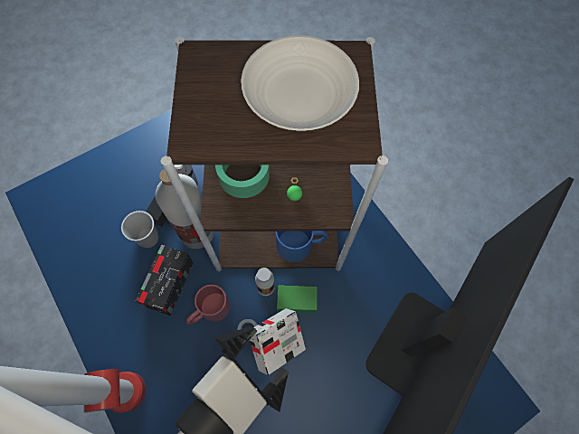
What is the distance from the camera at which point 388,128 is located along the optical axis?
236.4 centimetres

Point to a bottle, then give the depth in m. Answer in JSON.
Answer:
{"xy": [178, 212], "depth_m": 0.894}

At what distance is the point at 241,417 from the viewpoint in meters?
0.632

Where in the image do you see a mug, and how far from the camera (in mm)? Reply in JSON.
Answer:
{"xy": [297, 242], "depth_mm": 1101}

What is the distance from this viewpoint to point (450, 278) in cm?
205.1

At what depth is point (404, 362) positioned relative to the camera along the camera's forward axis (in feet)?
3.284

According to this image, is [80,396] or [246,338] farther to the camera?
[80,396]

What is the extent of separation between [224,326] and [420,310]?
0.463m

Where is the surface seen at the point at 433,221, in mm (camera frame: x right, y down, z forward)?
(706, 24, 2160)

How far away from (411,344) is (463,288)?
0.528ft

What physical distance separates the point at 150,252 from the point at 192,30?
1.938m

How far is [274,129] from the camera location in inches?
24.38

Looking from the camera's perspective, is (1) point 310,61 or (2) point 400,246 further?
(2) point 400,246

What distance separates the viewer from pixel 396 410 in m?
0.842

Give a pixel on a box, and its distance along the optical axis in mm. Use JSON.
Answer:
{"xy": [277, 341], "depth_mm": 674}

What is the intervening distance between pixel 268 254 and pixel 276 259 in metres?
0.023

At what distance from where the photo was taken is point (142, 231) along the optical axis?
1.121 m

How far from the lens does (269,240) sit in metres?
1.106

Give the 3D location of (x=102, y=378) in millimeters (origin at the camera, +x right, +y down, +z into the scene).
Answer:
(-345, 298, 815)

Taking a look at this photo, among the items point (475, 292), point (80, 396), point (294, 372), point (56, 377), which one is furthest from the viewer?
point (294, 372)
